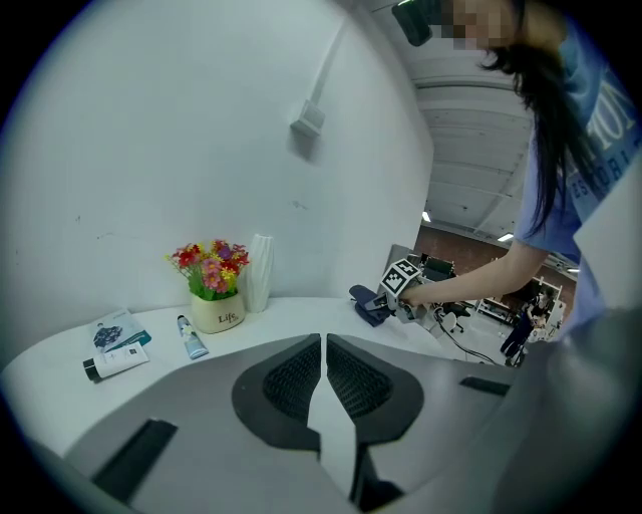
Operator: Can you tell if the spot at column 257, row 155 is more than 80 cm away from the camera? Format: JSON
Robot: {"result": false}
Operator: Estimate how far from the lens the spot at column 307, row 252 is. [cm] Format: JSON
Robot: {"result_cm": 55.8}
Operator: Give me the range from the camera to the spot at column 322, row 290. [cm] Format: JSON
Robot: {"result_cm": 69.6}
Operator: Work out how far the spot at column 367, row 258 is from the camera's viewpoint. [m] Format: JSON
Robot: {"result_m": 0.920}
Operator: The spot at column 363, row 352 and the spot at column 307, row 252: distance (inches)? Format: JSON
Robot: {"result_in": 19.4}
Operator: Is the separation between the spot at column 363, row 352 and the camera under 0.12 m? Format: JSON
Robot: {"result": true}
